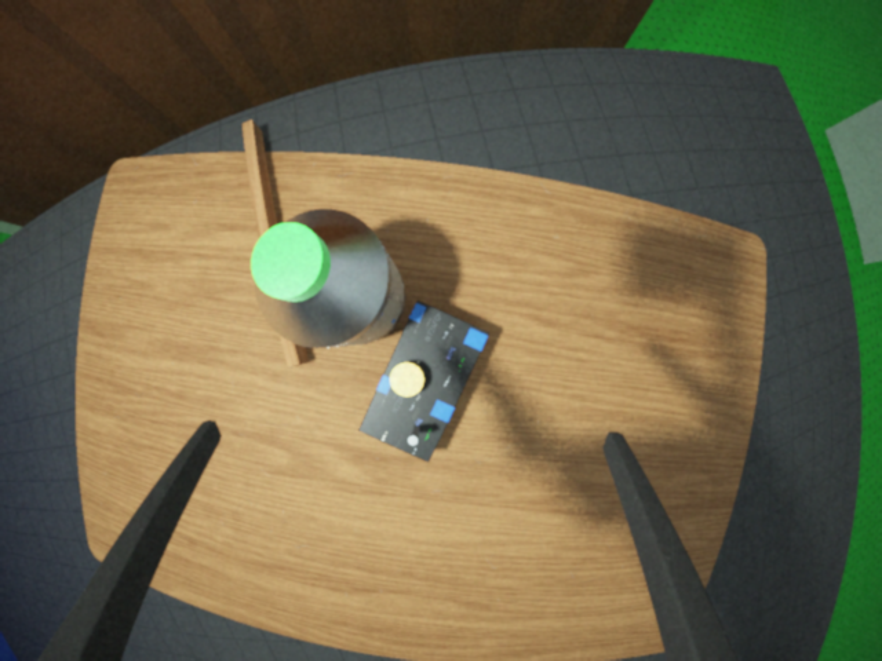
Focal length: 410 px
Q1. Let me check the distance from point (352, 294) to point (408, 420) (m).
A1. 0.112

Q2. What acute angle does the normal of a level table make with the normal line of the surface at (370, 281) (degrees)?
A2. 53

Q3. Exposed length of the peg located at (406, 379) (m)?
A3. 0.013

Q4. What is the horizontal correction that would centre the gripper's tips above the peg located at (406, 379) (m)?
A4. 0.011

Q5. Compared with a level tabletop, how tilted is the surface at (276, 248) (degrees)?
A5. 0

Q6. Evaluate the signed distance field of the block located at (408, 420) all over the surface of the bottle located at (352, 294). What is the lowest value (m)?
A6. 0.008

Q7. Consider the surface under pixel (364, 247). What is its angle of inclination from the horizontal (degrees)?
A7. 53

